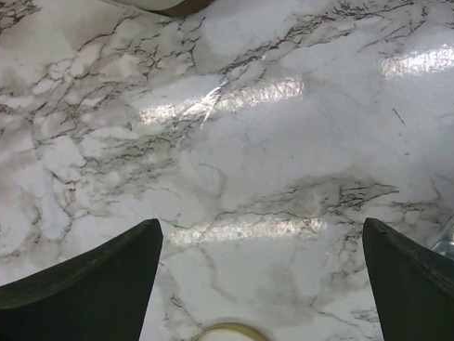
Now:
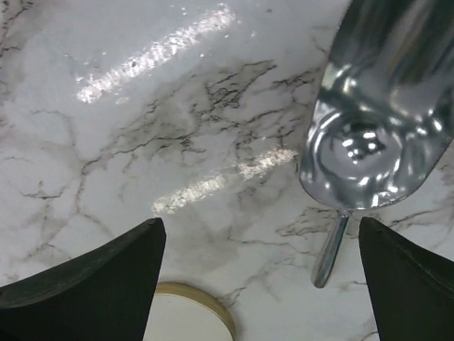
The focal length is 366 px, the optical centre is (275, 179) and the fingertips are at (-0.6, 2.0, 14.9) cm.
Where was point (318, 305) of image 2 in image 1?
out of view
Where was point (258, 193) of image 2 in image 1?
[349, 278]
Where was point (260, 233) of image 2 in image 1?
[337, 310]
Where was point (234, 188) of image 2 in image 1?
[331, 268]
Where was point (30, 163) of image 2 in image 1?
[178, 197]
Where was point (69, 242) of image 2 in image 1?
[178, 266]
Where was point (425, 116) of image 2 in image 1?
out of view
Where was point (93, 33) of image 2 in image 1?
[272, 127]
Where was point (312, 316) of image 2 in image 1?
out of view
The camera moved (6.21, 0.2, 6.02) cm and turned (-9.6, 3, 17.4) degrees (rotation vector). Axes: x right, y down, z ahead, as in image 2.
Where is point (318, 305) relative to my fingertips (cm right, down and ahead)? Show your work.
Same point in image 1: out of view, so can't triangulate
Depth ≈ 24.6 cm
Right of the camera = (x - centre x) · depth / focal length = (318 - 275) · 24.6 / 366 = 2.9 cm
Down from the camera = (y - centre y) · depth / focal length = (305 - 179) · 24.6 / 366 = 8.5 cm
Offset = (right, down, depth) - fingertips = (2.9, 8.5, 24.6) - (-0.6, 2.0, 14.9) = (3.5, 6.5, 9.7) cm
Between the fingers? no
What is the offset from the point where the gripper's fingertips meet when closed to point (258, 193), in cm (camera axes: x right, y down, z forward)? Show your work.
Same point in image 1: (349, 278)
Lens distortion: small
With the camera's turn undone = (349, 278) rotated by (9.6, -3, -17.4) degrees = (344, 192)
Shift in x = 344 - 258 = 86 px
Pixels from centre = 344 - 275 = 69 px
Depth = (focal length · move right - pixels from centre · move ahead) / shift = (366 · 6.21 - 69 · 6.02) / 86 = (2272.86 - 415.38) / 86 = 1857.48 / 86 = 21.6 cm
Right of the camera = (x - centre x) · depth / focal length = (258 - 275) · 21.6 / 366 = -1.0 cm
Down from the camera = (y - centre y) · depth / focal length = (193 - 179) · 21.6 / 366 = 0.8 cm
Offset = (right, down, depth) - fingertips = (-1.0, 0.8, 21.6) - (-0.6, 2.0, 14.9) = (-0.4, -1.2, 6.7) cm
Between the fingers? no
